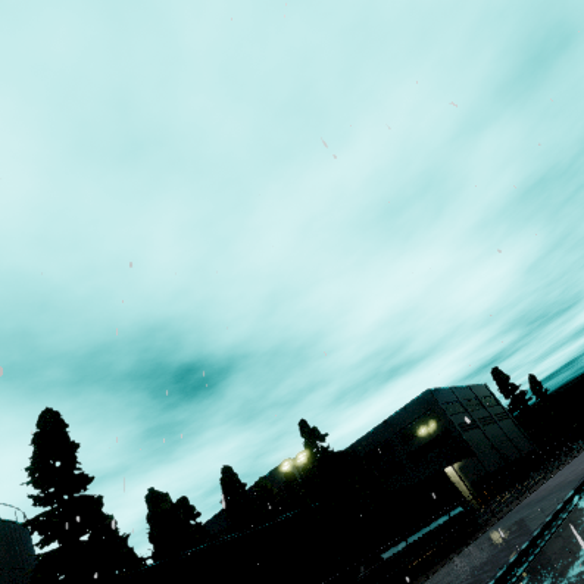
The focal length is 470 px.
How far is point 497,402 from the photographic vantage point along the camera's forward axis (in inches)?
3146

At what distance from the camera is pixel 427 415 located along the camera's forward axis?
206 ft

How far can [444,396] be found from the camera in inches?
2587

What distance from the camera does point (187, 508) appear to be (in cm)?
5550

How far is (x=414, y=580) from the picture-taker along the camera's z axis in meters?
21.5

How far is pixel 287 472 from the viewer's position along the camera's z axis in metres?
47.3

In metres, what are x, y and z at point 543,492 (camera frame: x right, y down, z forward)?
(16.30, 13.43, 30.49)

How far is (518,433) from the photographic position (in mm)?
75873

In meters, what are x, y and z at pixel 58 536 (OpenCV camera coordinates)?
(-12.32, 12.94, 22.12)

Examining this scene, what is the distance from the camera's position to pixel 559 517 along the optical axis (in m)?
19.1

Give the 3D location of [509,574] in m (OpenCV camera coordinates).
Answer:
(6.48, 8.59, 13.52)

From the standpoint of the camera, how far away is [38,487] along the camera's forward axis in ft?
78.1
